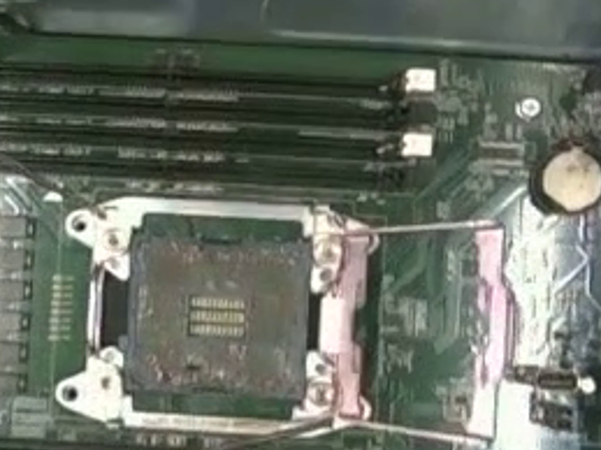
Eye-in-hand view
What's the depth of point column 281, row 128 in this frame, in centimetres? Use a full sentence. Point column 281, row 128 lies at roughly 31.0 cm from the camera.
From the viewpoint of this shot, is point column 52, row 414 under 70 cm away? Yes.
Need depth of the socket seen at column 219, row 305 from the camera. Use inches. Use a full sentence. The range from the camera to the socket seen at column 219, row 305 is 11.8 in.
